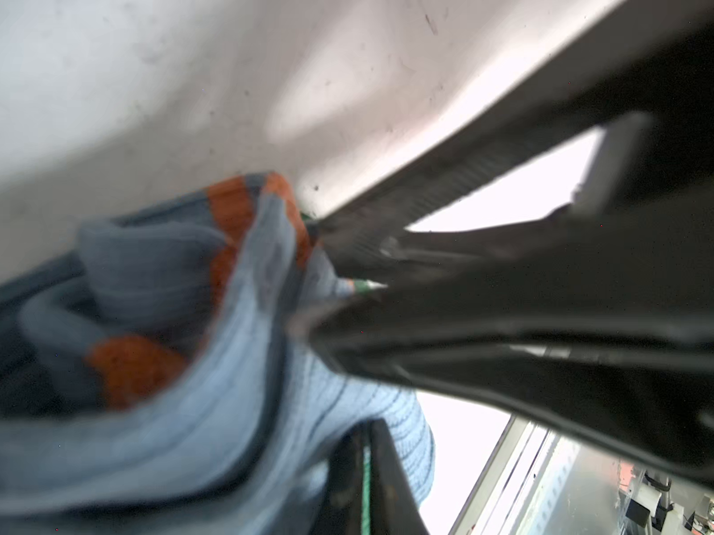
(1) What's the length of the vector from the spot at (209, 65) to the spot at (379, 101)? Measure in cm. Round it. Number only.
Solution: 6
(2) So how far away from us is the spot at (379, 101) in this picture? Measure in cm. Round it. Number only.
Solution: 11
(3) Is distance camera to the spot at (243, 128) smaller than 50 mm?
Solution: No
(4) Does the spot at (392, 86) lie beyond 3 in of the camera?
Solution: Yes
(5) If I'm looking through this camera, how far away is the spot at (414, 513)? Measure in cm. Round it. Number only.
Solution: 6
